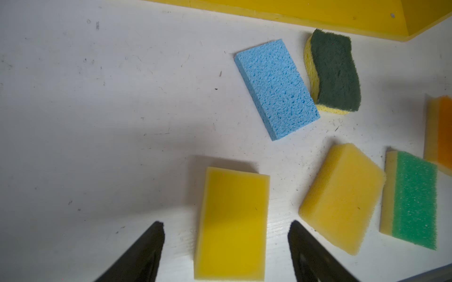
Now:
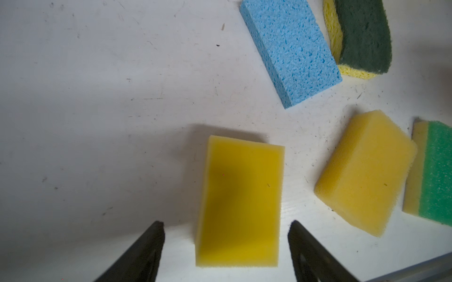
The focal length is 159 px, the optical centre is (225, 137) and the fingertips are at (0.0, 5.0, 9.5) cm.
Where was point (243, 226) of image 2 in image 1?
[235, 245]
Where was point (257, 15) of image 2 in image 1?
[248, 66]
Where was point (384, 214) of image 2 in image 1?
[359, 234]
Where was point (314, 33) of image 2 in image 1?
[295, 79]
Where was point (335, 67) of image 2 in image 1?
[313, 106]
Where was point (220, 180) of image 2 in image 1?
[216, 204]
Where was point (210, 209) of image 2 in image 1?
[207, 229]
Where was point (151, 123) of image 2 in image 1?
[159, 154]
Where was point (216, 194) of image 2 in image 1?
[212, 216]
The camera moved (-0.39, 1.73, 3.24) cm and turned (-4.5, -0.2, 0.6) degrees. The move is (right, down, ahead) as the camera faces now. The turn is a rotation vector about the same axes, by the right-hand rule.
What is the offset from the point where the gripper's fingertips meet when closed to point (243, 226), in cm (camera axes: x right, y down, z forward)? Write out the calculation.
In image 1: (235, 245)
Lens distortion: small
Corrected for the turn = (235, 245) rotated by (4.5, 0.2, -0.6) degrees = (236, 228)
Shift in x = 236 - 243 = -7 px, too small to triangulate
Depth ≈ 13.3 cm
Right of the camera ≈ 1.5 cm
Down from the camera ≈ 7.0 cm
Offset = (right, down, depth) - fingertips = (1.5, 7.0, 13.3) - (0.0, 5.0, 9.5) = (1.5, 2.0, 3.8) cm
Between the fingers? no
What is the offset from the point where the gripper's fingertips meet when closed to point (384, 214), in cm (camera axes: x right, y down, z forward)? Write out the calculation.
In image 1: (359, 234)
Lens distortion: small
Corrected for the turn = (359, 234) rotated by (4.5, 0.2, -0.6) degrees = (355, 217)
Shift in x = 355 - 384 = -29 px
Pixels from centre = 355 - 225 = 130 px
Depth = (focal length × move right - pixels from centre × move ahead) / shift = (159 × (-0.39) - 130 × 3.24) / (-29) = (-62.01 - 421.2) / (-29) = -483.21 / (-29) = 16.7 cm
Right of the camera ≈ 16.8 cm
Down from the camera ≈ 7.5 cm
Offset = (right, down, depth) - fingertips = (16.8, 7.5, 16.7) - (0.0, 5.0, 9.5) = (16.8, 2.5, 7.2) cm
Between the fingers? no
